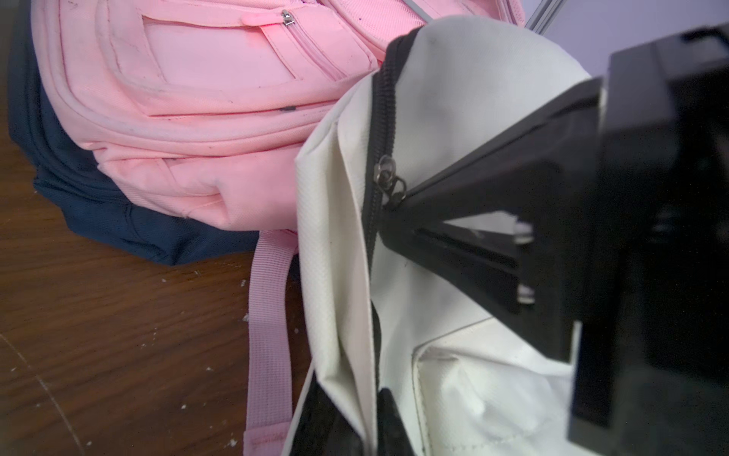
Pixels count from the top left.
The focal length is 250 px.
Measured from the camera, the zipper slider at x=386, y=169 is 9.7 centimeters away.
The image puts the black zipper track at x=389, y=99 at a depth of 10.3 centimeters.
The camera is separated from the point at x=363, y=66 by 18.3 centimeters.
